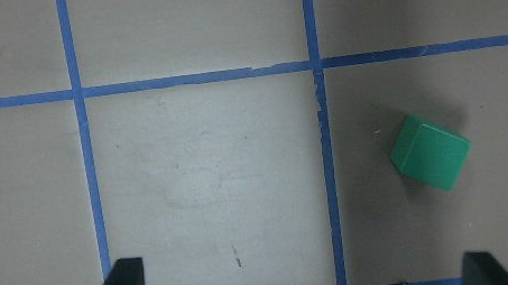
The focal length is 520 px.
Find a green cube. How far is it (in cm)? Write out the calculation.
Pixel: (428, 153)
Opposite edges: (398, 140), (461, 166)
Size in pixels = √((461 − 398)² + (166 − 140)²) = 68 px
Physical size ≈ 5.9 cm
Depth = focal length × physical size ÷ size in pixels = 520 × 5.9 ÷ 68 = 45.1 cm
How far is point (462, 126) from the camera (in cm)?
51.0
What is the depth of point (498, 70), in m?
0.502
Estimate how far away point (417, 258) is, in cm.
52.9
